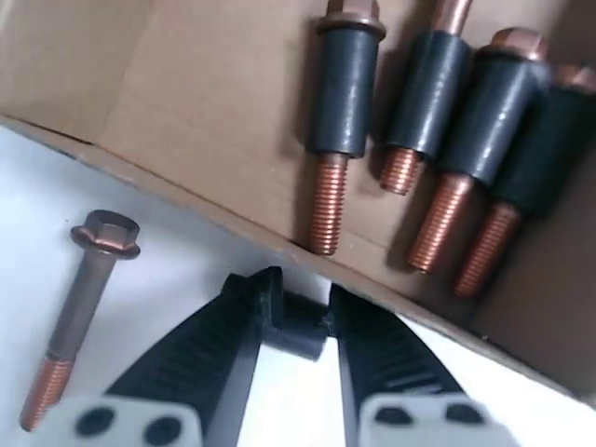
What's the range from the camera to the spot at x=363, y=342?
approx. 100 millimeters
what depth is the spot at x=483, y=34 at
approx. 127 millimeters
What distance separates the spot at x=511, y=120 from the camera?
approx. 113 millimeters
